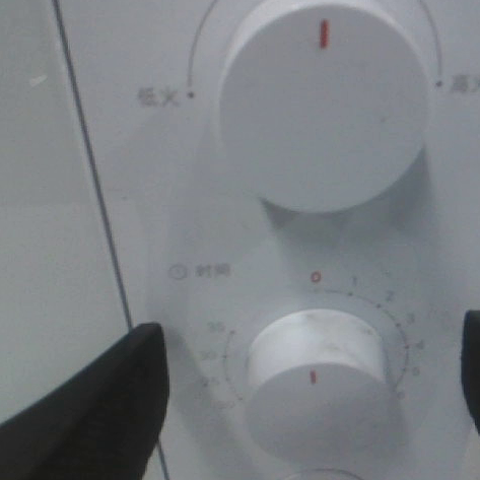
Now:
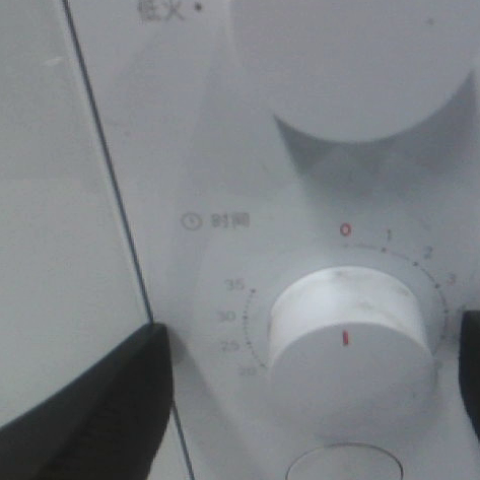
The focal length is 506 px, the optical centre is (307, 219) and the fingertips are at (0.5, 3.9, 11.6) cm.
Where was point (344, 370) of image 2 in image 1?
[312, 406]
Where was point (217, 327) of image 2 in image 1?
[200, 364]
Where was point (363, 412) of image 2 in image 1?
[331, 442]
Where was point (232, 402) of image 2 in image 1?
[213, 433]
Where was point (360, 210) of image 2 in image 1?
[329, 261]
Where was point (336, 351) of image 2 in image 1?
[305, 389]
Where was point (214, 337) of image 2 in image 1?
[197, 374]
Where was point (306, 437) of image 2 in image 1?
[282, 464]
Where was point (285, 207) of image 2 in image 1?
[262, 259]
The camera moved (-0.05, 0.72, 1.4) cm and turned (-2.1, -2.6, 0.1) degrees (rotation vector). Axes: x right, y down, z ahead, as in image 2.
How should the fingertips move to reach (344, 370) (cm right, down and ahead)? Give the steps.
Match in image 1: (312, 406)
Lens distortion: small, but the point shifts too little to triangulate reliably
Estimated depth ≈ 10.6 cm
Right of the camera = (x − centre x) × depth ÷ focal length = (344 − 307) × 10.6 ÷ 506 = 0.8 cm
Down from the camera = (y − centre y) × depth ÷ focal length = (370 − 219) × 10.6 ÷ 506 = 3.2 cm
From the fingertips = (right, down, depth) − fingertips = (0.8, 3.2, 10.6) − (0.5, 3.9, 11.6) = (0.3, -0.7, -1.0) cm
Is that point where the fingertips would close? maybe
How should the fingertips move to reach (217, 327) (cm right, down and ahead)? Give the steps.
Match in image 1: (200, 364)
Lens distortion: small
Corrected for the turn = (200, 364) rotated by (2.1, 2.6, -0.1) degrees = (225, 343)
Shift in y = 343 − 327 = 16 px
Pixels from centre = 343 − 219 = 124 px
Depth = (focal length × move down − pixels from centre × move ahead) ÷ shift = (506 × 0.72 − 124 × 1.4) ÷ 16 = (364.32 − 173.6) ÷ 16 = 190.72 ÷ 16 = 11.9 cm
Right of the camera = (x − centre x) × depth ÷ focal length = (217 − 307) × 11.9 ÷ 506 = -2.1 cm
Down from the camera = (y − centre y) × depth ÷ focal length = (327 − 219) × 11.9 ÷ 506 = 2.5 cm
From the fingertips = (right, down, depth) − fingertips = (-2.1, 2.5, 11.9) − (0.5, 3.9, 11.6) = (-2.6, -1.4, 0.3) cm
Is that point where the fingertips would close? maybe
